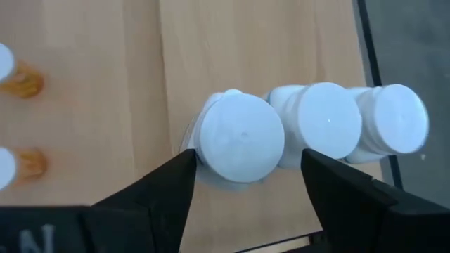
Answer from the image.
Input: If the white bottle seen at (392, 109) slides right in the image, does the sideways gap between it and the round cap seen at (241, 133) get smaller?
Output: no
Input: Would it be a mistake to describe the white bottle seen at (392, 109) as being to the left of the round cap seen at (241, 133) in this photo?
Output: yes
